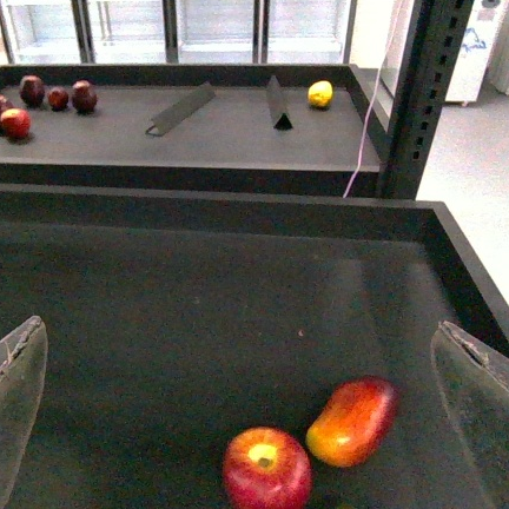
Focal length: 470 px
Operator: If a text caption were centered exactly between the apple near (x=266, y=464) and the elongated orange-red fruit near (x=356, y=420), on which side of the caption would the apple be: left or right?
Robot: left
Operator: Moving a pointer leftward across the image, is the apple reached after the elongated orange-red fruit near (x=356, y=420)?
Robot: yes
